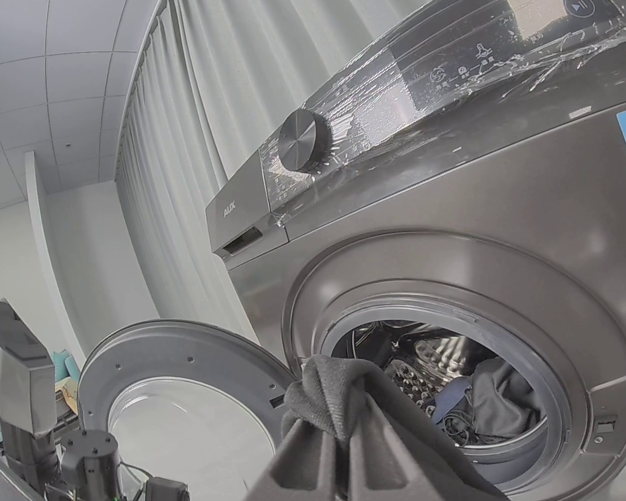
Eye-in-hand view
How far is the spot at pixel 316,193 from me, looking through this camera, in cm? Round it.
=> Roughly 25 cm.
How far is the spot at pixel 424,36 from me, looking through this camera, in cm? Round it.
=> Roughly 14 cm.
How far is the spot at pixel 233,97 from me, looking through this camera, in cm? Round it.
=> Roughly 109 cm.
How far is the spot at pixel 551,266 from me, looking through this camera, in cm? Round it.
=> Roughly 13 cm.
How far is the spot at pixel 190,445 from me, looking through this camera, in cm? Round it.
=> Roughly 33 cm.
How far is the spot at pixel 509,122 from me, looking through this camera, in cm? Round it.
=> Roughly 12 cm.
